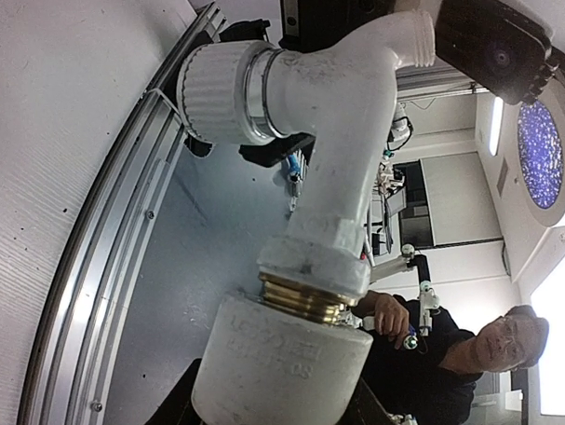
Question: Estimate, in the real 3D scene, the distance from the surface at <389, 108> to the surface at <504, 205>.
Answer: Approximately 534.7 cm.

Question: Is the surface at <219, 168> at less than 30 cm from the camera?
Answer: no

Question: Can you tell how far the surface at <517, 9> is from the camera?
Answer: Approximately 8.2 cm.

